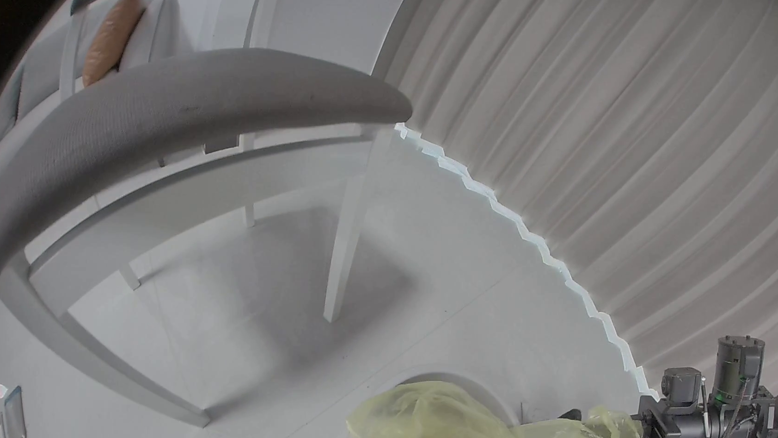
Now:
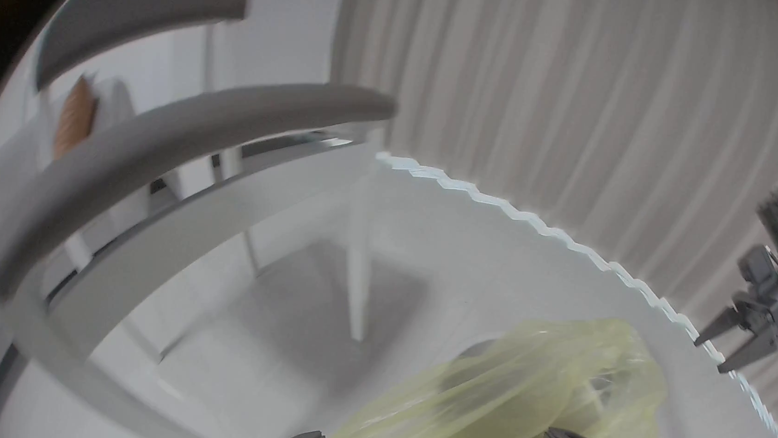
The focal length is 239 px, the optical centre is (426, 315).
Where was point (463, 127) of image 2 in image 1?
[503, 133]
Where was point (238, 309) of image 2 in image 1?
[223, 256]
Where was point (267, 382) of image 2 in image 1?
[232, 336]
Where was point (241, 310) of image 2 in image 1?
[226, 257]
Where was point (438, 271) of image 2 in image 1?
[428, 271]
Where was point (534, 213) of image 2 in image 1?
[543, 239]
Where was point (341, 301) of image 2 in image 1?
[325, 275]
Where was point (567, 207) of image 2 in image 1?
[577, 245]
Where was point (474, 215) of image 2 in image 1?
[484, 223]
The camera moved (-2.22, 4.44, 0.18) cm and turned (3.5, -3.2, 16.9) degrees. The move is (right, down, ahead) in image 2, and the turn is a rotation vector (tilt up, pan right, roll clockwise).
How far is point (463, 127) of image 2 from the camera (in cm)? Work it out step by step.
Match in image 1: (503, 133)
Lens distortion: too large to triangulate
Depth ≈ 109.6 cm
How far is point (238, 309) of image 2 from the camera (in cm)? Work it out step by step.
Match in image 1: (223, 256)
Lens distortion: too large to triangulate
Depth ≈ 49.6 cm
